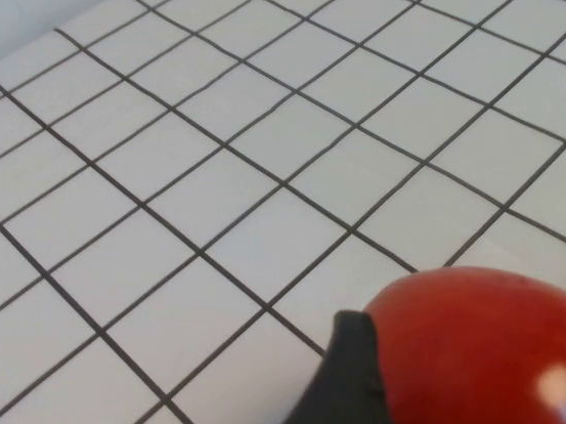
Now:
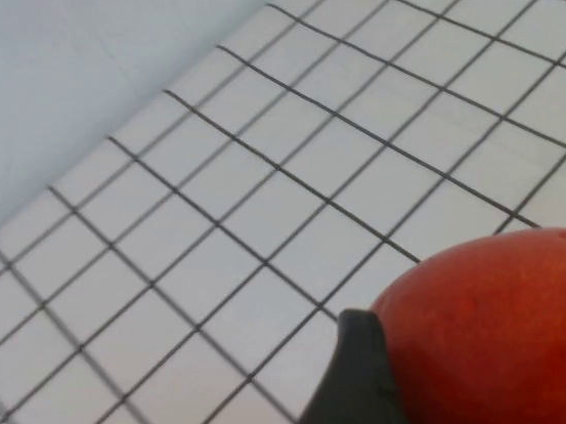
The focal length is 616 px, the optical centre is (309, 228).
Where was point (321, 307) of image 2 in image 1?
[105, 332]
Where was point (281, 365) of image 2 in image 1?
[38, 404]
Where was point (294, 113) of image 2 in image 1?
[118, 103]
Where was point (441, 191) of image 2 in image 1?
[271, 199]
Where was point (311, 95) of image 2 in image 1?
[142, 86]
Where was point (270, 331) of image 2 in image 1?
[33, 360]
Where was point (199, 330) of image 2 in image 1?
out of view
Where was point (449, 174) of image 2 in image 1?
[283, 181]
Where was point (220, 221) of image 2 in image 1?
[0, 221]
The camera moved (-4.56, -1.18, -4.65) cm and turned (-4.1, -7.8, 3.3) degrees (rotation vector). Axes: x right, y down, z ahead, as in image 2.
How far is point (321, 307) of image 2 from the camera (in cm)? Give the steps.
Match in image 1: (105, 332)
Lens distortion: small
Without the rotation = (105, 332) rotated by (4.1, 7.8, -3.3) degrees = (201, 293)
Shift in x = 201 − 321 = -120 px
Pixels from centre = 201 − 309 = -108 px
Depth = (focal length × move right − pixels from centre × move ahead) / shift = (616 × (-4.56) − (-108) × (-4.65)) / (-120) = (-2808.96 − 502.2) / (-120) = -3311.16 / (-120) = 27.6 cm
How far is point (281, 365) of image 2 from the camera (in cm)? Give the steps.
Match in image 1: (38, 404)
Lens distortion: small
Without the rotation = (38, 404) rotated by (4.1, 7.8, -3.3) degrees = (145, 362)
Shift in x = 145 − 281 = -136 px
Pixels from centre = 145 − 309 = -164 px
Depth = (focal length × move right − pixels from centre × move ahead) / shift = (616 × (-4.56) − (-164) × (-4.65)) / (-136) = (-2808.96 − 762.6) / (-136) = -3571.56 / (-136) = 26.3 cm
